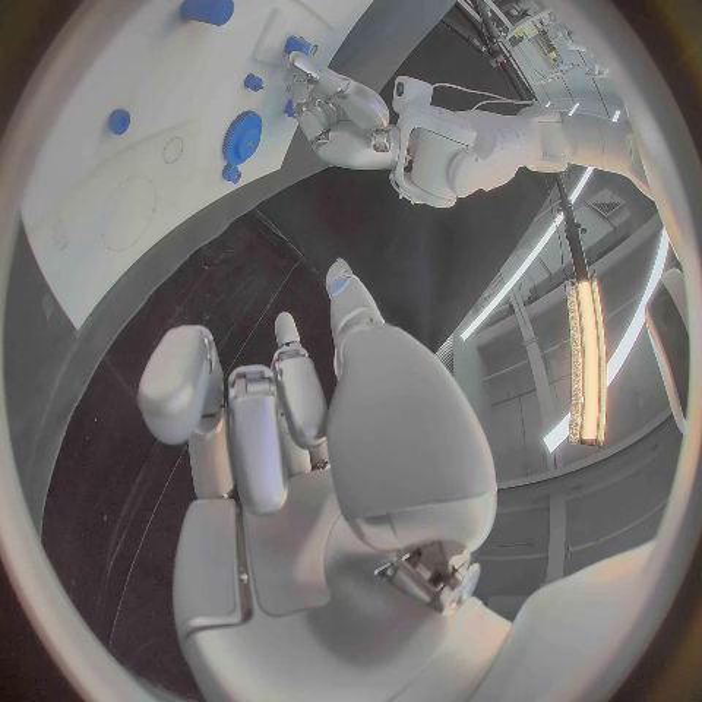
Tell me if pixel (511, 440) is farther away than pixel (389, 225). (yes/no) Yes.
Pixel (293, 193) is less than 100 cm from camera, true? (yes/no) Yes.
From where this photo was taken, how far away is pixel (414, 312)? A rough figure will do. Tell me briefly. Seen from the camera, pixel (414, 312) lies at a depth of 116 cm.
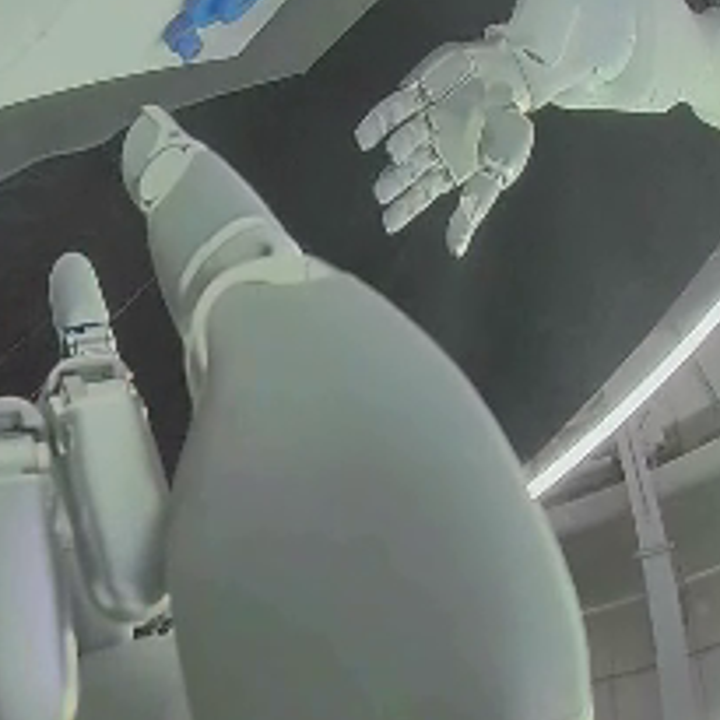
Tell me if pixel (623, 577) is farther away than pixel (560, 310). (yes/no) Yes.
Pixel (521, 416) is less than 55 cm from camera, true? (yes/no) No.
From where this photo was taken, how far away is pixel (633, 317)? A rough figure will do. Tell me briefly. Seen from the camera, pixel (633, 317) lies at a depth of 133 cm.
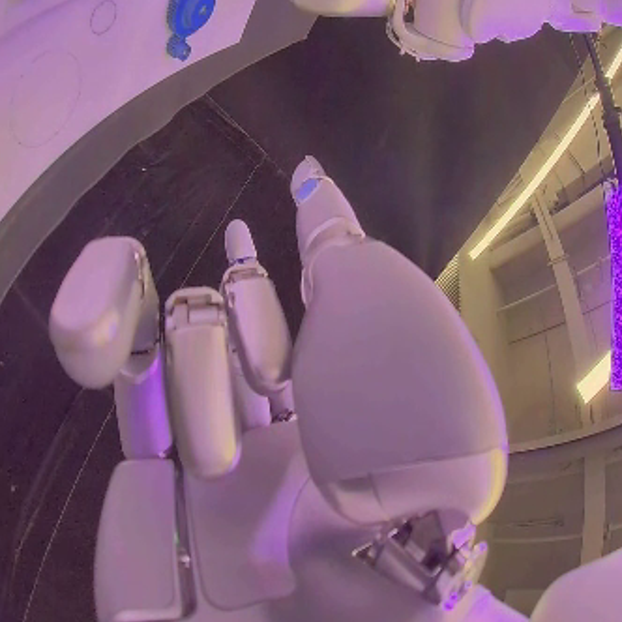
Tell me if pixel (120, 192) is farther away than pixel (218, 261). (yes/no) No.
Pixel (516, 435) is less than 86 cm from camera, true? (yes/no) No.
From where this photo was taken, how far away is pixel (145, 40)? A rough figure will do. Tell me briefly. Seen from the camera, pixel (145, 40) lies at a depth of 14 cm.
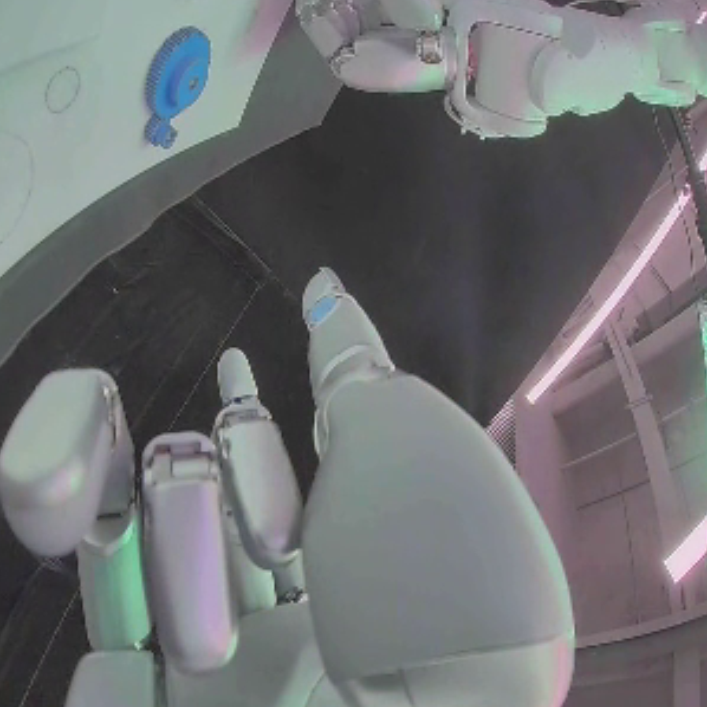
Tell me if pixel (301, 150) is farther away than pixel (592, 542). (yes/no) No.
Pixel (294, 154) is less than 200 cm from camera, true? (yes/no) Yes.
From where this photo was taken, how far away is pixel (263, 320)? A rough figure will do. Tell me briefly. Seen from the camera, pixel (263, 320) lies at a depth of 86 cm.
